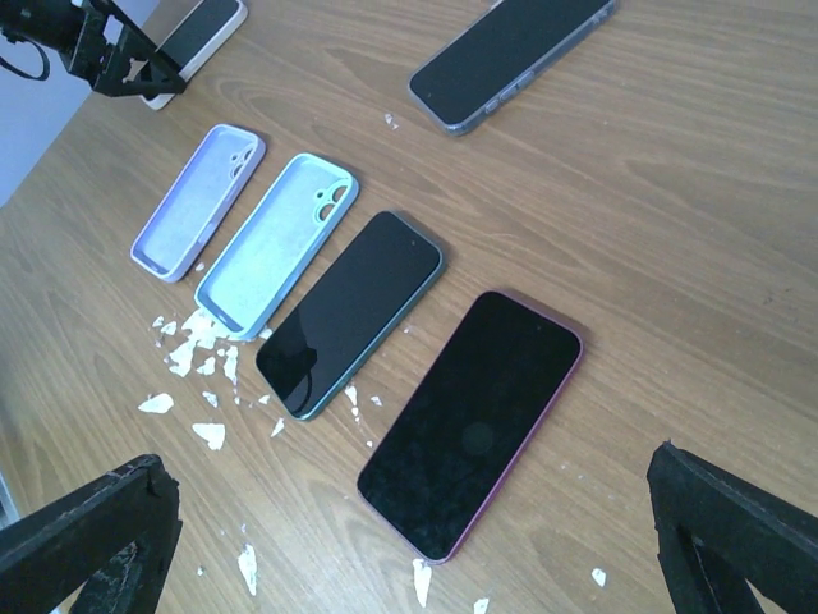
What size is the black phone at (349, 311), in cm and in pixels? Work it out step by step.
Real span ≈ 14.6 cm
Edges: (276, 395), (418, 232)
Span in pixels = √((418 − 276)² + (395 − 232)²) = 216 px
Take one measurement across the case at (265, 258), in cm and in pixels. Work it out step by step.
Real span ≈ 15.1 cm
Edges: (220, 320), (334, 165)
Span in pixels = √((334 − 220)² + (320 − 165)²) = 192 px
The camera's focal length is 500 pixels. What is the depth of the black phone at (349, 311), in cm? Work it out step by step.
Distance = focal length × real span ÷ span in pixels = 500 × 14.6 ÷ 216 = 33.8 cm
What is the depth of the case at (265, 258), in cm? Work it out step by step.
Distance = focal length × real span ÷ span in pixels = 500 × 15.1 ÷ 192 = 39.3 cm
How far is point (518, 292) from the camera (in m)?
0.303
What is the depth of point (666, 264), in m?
0.273
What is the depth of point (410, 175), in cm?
36.8
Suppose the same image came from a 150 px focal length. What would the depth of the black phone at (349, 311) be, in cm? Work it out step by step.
Distance = focal length × real span ÷ span in pixels = 150 × 14.6 ÷ 216 = 10.1 cm
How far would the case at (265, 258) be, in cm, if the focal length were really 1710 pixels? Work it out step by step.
Distance = focal length × real span ÷ span in pixels = 1710 × 15.1 ÷ 192 = 134.5 cm
